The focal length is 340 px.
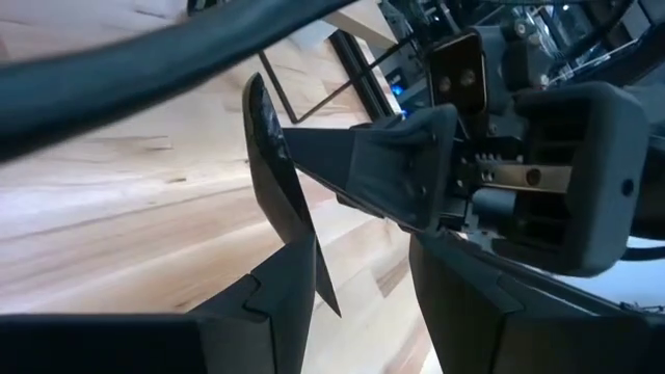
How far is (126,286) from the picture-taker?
195 mm

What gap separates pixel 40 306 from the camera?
16.3 cm

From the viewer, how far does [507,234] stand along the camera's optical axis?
0.137 metres

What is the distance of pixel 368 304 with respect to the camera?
0.364 metres

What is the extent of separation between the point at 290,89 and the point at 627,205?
38.7cm

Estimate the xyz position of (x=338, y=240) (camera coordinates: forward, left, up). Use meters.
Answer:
(0.373, -0.004, -0.055)

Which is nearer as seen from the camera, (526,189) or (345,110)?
(526,189)

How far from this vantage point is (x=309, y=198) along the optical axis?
36.5 cm

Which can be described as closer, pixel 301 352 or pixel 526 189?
pixel 301 352

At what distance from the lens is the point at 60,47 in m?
0.225

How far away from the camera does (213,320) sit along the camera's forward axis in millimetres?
37

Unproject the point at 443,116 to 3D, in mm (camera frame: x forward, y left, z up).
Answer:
(150, -48, 33)

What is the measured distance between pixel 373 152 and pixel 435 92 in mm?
76

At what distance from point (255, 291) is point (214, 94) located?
0.298 meters

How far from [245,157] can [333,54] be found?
1.198 feet

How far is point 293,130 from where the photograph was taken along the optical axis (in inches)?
6.02

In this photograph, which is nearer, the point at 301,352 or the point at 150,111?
the point at 301,352

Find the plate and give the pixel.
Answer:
[327,296]
